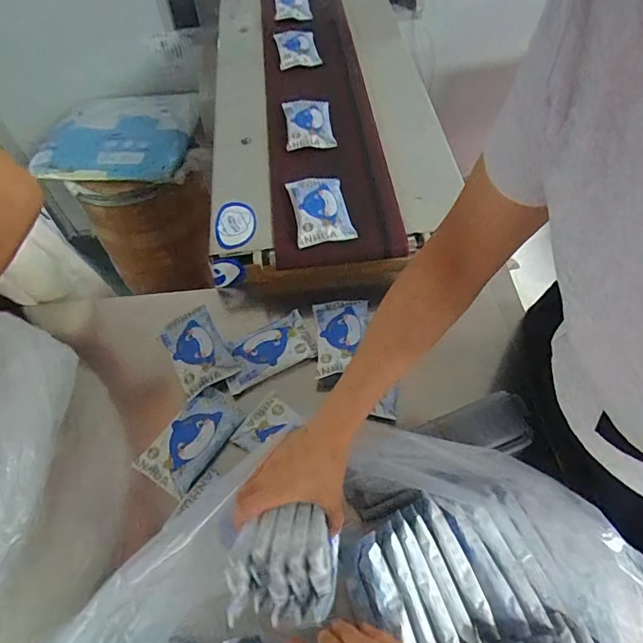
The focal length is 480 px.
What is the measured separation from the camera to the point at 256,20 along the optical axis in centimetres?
129.8

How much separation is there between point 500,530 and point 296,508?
8.33 inches

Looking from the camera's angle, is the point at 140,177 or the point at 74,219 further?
the point at 74,219

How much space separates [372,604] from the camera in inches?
18.83

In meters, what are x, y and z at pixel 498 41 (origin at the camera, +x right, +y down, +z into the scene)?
(0.611, -0.965, 1.646)

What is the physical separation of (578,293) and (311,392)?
18.03 inches

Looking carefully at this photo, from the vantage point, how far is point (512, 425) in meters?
0.61

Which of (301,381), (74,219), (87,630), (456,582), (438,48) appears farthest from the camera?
(74,219)

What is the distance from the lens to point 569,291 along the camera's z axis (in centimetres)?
29.4

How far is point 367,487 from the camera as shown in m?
0.55

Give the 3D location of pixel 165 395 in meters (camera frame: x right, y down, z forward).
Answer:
(-0.324, 0.155, 0.992)

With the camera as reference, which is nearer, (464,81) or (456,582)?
(456,582)

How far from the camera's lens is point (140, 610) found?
17.46 inches

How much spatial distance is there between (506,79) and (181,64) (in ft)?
3.65

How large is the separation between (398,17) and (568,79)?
136.2cm

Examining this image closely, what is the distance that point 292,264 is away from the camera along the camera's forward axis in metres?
0.73

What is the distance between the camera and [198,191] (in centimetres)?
129.2

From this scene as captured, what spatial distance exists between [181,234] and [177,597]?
107.6 cm

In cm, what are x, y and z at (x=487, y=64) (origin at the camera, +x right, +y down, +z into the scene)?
(58.4, -90.0, 167.3)

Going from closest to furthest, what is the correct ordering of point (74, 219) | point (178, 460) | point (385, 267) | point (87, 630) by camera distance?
1. point (87, 630)
2. point (178, 460)
3. point (385, 267)
4. point (74, 219)

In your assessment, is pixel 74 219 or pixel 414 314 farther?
pixel 74 219

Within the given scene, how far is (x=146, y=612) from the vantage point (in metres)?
0.45

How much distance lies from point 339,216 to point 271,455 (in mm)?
395
